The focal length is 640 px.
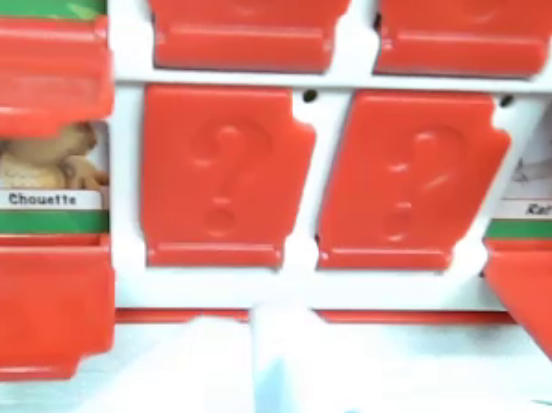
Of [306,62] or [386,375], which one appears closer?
[306,62]

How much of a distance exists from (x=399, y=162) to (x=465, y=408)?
7.4 cm

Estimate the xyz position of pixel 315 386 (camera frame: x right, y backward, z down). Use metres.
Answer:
(0.005, -0.080, 0.022)

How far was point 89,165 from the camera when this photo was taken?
0.364ft

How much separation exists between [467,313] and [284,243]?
0.05 metres

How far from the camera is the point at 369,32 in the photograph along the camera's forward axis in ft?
0.32

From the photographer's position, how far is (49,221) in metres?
0.12

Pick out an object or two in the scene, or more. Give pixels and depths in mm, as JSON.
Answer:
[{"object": "Chouette card", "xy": [36, 171], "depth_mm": 110}]

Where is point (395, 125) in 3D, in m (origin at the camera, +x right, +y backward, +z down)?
(0.018, -0.107, -0.013)

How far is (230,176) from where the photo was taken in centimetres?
10.8

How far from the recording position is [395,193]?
0.379 feet

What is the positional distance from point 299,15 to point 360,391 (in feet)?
0.17

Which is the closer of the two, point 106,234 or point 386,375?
point 106,234

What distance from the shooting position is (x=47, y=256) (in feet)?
0.36

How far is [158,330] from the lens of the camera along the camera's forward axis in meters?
0.13

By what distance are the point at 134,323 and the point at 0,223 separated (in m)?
0.03

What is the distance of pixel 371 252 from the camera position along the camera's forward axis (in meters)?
0.12

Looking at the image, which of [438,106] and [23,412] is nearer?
[438,106]
